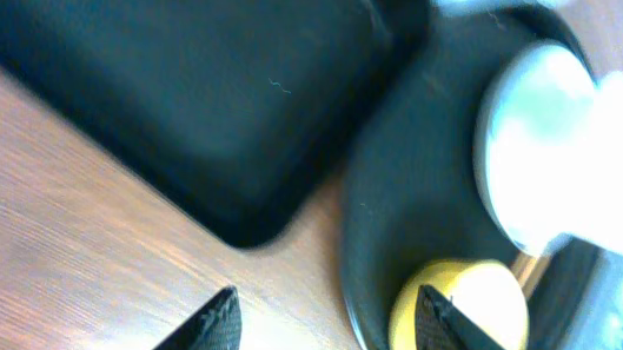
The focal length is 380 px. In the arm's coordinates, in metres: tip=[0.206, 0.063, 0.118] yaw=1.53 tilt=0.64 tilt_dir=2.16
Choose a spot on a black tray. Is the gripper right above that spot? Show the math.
Black tray: pixel (218, 63)
Where the gripper would land: (203, 209)
Error right in the image ~ 0.009 m
Error up in the image ~ 0.078 m
Image right, in the arm's axes = (cos(yaw), sin(yaw)) = (cos(1.53), sin(1.53)) = (0.041, 0.999)
Image up, in the arm's axes = (-sin(yaw), cos(yaw)) = (-0.999, 0.041)
Move = error right * image right + error up * image up = 0.009 * (0.041, 0.999) + 0.078 * (-0.999, 0.041) = (-0.078, 0.012) m
Target = tip + move = (0.206, 0.063) + (-0.078, 0.012) = (0.128, 0.075) m
Length of the move = sqrt((-0.078)**2 + 0.012**2) = 0.079 m
Lined up (within 0.02 m)? 0.079 >= 0.02, so no
